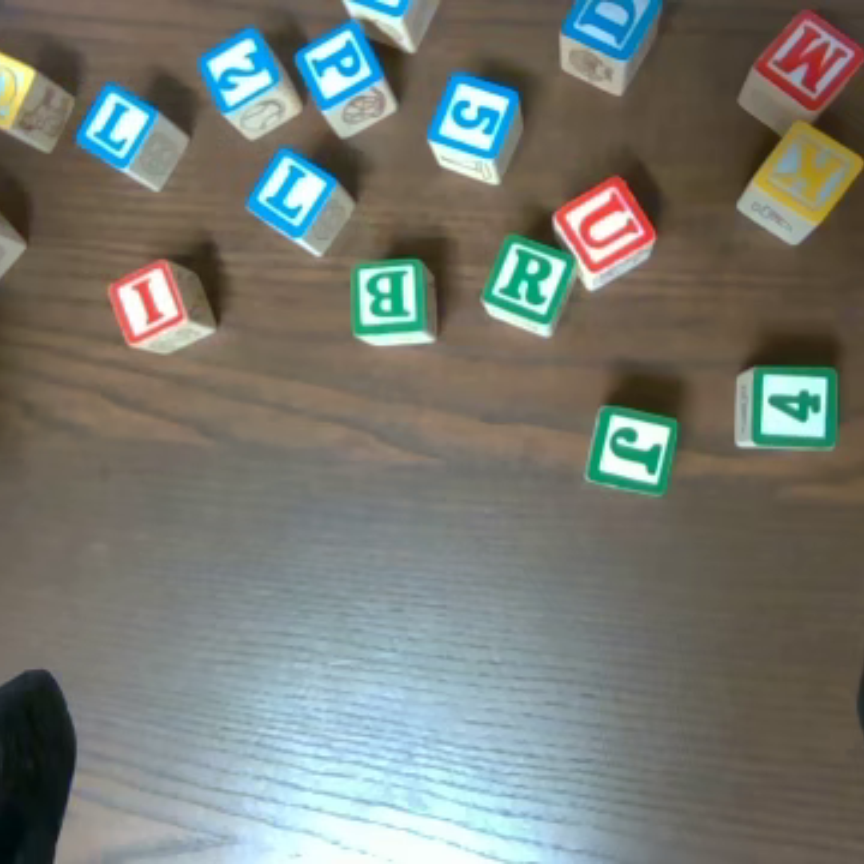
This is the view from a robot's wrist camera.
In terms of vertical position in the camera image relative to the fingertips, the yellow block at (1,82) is further up.
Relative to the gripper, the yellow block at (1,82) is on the left.
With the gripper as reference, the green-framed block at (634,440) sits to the right.
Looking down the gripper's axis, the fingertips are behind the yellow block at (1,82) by 31.1 cm.
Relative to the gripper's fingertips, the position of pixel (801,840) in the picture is lower.
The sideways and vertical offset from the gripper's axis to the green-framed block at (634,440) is 7.4 cm to the right and 5.7 cm down.
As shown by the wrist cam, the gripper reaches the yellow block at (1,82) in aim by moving up.
